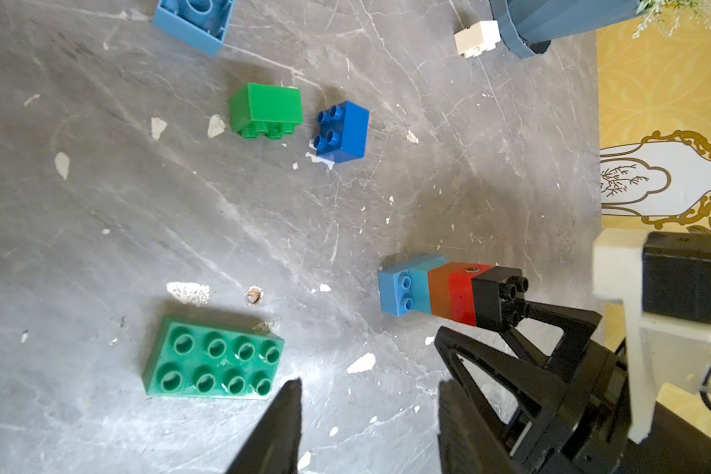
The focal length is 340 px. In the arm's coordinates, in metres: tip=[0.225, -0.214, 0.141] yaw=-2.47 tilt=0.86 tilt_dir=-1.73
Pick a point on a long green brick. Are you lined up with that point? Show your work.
Long green brick: at (213, 360)
Going straight down, the gripper lands at: (216, 313)
Gap right in the picture: about -0.006 m
Gap up in the picture: about -0.018 m
Picture right, in the arm's axes = (cos(yaw), sin(yaw)) = (cos(-2.47), sin(-2.47)) = (-0.783, -0.622)
Picture up, in the arm's axes = (-sin(yaw), cos(yaw)) = (0.622, -0.783)
Move = gap right * picture right + gap up * picture up = -0.006 * (-0.783, -0.622) + (-0.018) * (0.622, -0.783) = (-0.006, 0.018) m
New position = tip + move = (0.225, -0.214) + (-0.006, 0.018) = (0.219, -0.196) m
Distance to move = sqrt((-0.006)^2 + 0.018^2) = 0.019 m
Lined up (within 0.02 m)? 0.019 < 0.02, so yes
